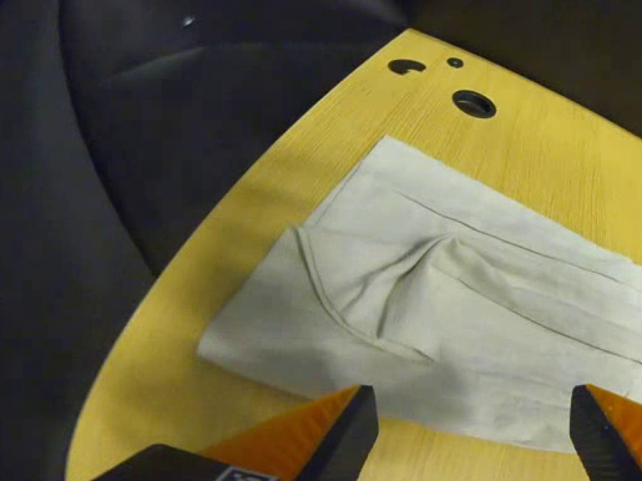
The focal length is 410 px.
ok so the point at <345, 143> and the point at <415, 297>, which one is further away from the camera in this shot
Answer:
the point at <345, 143>
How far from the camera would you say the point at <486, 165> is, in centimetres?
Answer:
approx. 33.9 centimeters
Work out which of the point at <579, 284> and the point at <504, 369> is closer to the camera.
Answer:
the point at <504, 369>
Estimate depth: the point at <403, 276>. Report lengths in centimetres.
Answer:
approx. 25.6 centimeters
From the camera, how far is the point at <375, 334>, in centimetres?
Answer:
approx. 23.1 centimeters
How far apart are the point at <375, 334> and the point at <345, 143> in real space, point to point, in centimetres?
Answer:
approx. 18.2 centimeters
